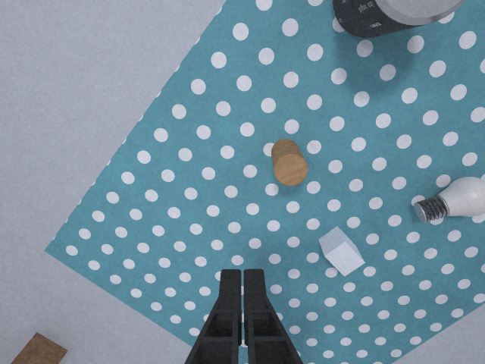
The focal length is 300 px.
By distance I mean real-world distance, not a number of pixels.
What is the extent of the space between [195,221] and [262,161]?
116 millimetres

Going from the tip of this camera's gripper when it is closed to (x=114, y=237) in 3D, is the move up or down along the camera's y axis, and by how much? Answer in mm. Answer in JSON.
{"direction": "down", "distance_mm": 29}

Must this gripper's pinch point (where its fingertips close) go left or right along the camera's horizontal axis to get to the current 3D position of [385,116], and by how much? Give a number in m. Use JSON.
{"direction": "right", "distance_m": 0.157}

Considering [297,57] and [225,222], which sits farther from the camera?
[225,222]

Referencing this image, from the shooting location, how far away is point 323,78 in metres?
0.322

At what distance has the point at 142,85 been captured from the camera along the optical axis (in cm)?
109.7

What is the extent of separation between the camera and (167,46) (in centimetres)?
104.7

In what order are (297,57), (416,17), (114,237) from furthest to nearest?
(114,237) > (297,57) > (416,17)

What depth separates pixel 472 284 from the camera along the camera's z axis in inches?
15.97

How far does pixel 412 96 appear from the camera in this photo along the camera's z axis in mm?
324

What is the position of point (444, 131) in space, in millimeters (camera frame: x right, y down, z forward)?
(224, -56, 336)

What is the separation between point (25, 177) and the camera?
4.102ft

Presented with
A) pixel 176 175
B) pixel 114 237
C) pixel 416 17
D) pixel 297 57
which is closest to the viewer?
pixel 416 17

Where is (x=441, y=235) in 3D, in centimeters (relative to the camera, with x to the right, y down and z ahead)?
(25.1, 6.7, 38.2)

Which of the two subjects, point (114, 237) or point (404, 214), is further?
point (114, 237)

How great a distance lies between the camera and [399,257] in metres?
0.396

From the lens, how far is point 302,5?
0.299 meters

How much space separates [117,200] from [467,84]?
420 millimetres

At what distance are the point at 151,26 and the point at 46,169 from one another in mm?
711

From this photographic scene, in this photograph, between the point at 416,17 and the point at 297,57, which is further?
the point at 297,57

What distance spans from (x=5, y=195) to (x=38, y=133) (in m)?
0.341

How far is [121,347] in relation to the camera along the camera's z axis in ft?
5.165

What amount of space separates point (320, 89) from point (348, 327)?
0.341 metres

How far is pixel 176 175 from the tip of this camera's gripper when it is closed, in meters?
0.251

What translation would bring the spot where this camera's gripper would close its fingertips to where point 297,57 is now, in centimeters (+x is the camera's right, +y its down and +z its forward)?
(5.8, -17.5, 17.8)

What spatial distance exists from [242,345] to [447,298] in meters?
0.299

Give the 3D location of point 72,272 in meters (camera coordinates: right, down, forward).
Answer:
(-0.795, 0.423, 1.414)
